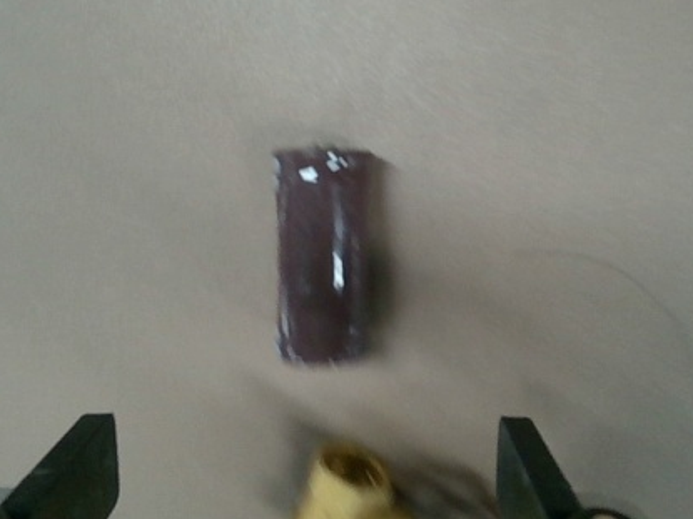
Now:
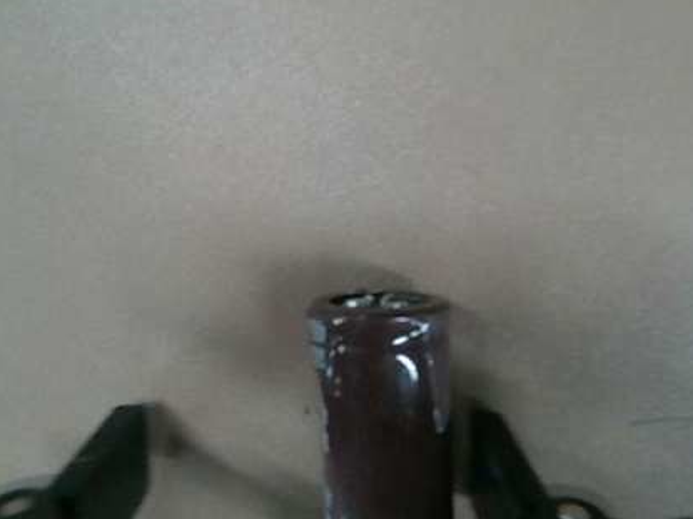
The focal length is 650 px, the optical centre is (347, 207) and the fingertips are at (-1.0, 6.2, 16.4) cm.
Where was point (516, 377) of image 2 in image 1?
[430, 216]
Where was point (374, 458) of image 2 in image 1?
[307, 252]
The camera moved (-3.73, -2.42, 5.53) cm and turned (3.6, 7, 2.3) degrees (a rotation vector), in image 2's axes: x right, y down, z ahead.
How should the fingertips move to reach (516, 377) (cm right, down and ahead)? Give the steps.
Same point in image 1: (430, 216)
Lens distortion: small
With the camera's turn undone = (430, 216) rotated by (-3.6, -7, -2.3) degrees = (351, 255)
Disparity in x = 351 - 516 = -165 px
Pixels from centre = 351 - 347 = 4 px
Depth = (focal length × move right - pixels from centre × move ahead) / disparity = (650 × (-3.73) - 4 × 5.53) / (-165) = (-2424.5 - 22.12) / (-165) = -2446.62 / (-165) = 14.8 cm
Right of the camera = (x - centre x) × depth / focal length = (516 - 347) × 14.8 / 650 = 3.8 cm
Down from the camera = (y - centre y) × depth / focal length = (377 - 207) × 14.8 / 650 = 3.9 cm
Offset = (right, down, depth) - fingertips = (3.8, 3.9, 14.8) - (-1.0, 6.2, 16.4) = (4.8, -2.3, -1.6) cm
Would closing now pinch that exact spot? no
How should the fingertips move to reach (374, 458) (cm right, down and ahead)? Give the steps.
Same point in image 1: (307, 252)
Lens distortion: small
With the camera's turn undone = (307, 252) rotated by (-3.6, -7, -2.3) degrees = (228, 298)
Disparity in y = 298 - 458 = -160 px
Pixels from centre = 298 - 207 = 91 px
Depth = (focal length × move down - pixels from centre × move ahead) / disparity = (650 × (-2.42) - 91 × 5.53) / (-160) = (-1573 - 503.23) / (-160) = -2076.23 / (-160) = 13.0 cm
Right of the camera = (x - centre x) × depth / focal length = (374 - 347) × 13.0 / 650 = 0.5 cm
Down from the camera = (y - centre y) × depth / focal length = (458 - 207) × 13.0 / 650 = 5.0 cm
Offset = (right, down, depth) - fingertips = (0.5, 5.0, 13.0) - (-1.0, 6.2, 16.4) = (1.5, -1.2, -3.4) cm
Would closing now pinch that exact spot? maybe
